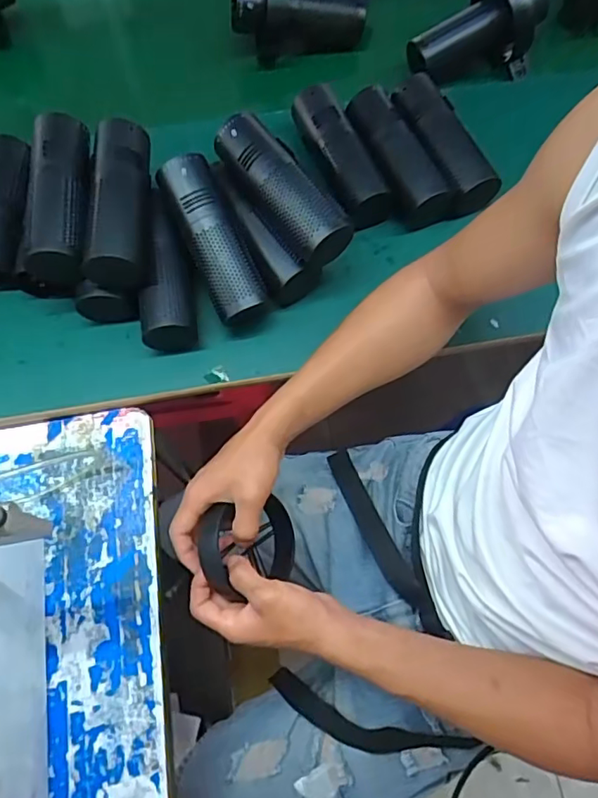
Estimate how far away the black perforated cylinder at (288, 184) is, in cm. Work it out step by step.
Opposite edges: (224, 123), (338, 257)
Actual size ~ 17.3 cm
Size in pixels = sqrt((338 - 224)**2 + (257 - 123)**2) = 176 px
Focal length ~ 560 px
Depth = focal length * actual size / size in pixels = 560 * 17.3 / 176 = 55.0 cm
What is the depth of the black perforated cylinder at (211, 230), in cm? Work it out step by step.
Opposite edges: (174, 157), (250, 324)
Actual size ~ 18.6 cm
Size in pixels = sqrt((250 - 174)**2 + (324 - 157)**2) = 183 px
Depth = focal length * actual size / size in pixels = 560 * 18.6 / 183 = 56.9 cm
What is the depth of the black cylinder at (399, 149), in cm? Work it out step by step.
Opposite edges: (366, 88), (433, 224)
Actual size ~ 17.0 cm
Size in pixels = sqrt((433 - 366)**2 + (224 - 88)**2) = 152 px
Depth = focal length * actual size / size in pixels = 560 * 17.0 / 152 = 62.6 cm
